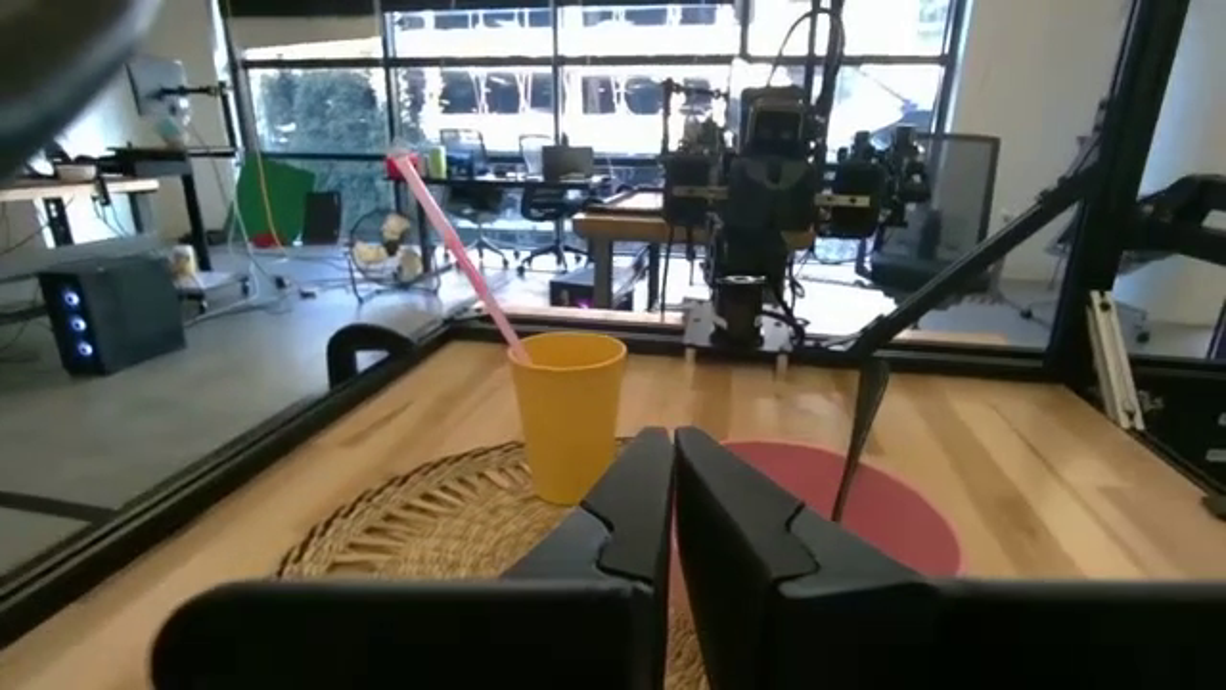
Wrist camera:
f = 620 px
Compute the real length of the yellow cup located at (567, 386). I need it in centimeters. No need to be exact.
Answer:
12 cm.
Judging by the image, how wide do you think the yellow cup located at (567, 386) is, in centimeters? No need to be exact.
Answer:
6 cm.
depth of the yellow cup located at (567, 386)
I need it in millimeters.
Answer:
390 mm.
